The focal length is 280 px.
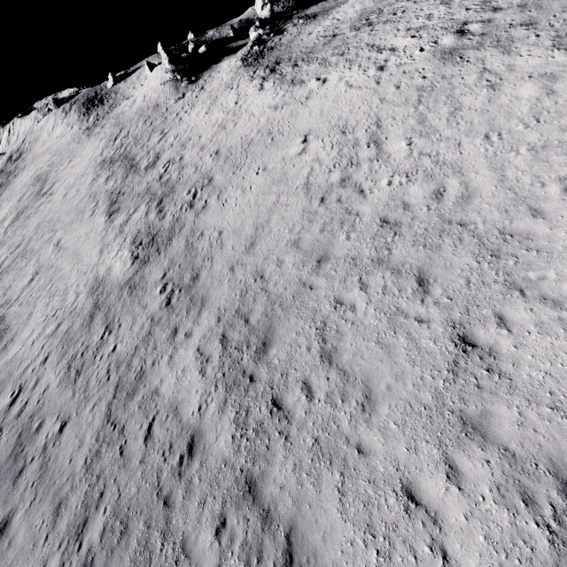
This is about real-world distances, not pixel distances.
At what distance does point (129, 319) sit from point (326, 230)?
10.8m

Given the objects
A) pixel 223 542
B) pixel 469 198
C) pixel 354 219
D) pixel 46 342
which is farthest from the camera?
pixel 46 342

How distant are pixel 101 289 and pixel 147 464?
1207 centimetres

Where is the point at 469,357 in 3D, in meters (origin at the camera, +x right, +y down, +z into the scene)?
(5.00, 1.98, 7.60)

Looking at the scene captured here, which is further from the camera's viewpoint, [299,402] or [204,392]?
[204,392]

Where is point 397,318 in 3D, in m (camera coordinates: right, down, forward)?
(3.65, 1.12, 9.10)

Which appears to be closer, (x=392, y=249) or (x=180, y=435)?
(x=180, y=435)

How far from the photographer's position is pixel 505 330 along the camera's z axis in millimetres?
7598

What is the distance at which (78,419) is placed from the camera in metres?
11.5

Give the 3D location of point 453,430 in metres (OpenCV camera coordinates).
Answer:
(4.05, 3.50, 6.76)

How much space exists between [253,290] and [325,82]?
18898 millimetres

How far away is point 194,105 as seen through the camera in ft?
113

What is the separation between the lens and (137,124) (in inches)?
1551

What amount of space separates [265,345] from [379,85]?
18.1 meters

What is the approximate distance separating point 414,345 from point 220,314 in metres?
7.70

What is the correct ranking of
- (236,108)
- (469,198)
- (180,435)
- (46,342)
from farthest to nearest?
(236,108) → (46,342) → (469,198) → (180,435)

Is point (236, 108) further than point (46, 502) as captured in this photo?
Yes

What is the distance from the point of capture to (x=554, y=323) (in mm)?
7199

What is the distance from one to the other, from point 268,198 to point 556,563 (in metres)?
15.8

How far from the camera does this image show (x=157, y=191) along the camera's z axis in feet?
75.1

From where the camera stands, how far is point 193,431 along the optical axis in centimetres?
935

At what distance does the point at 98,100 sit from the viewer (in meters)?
62.5

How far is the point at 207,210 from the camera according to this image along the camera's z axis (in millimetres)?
18016
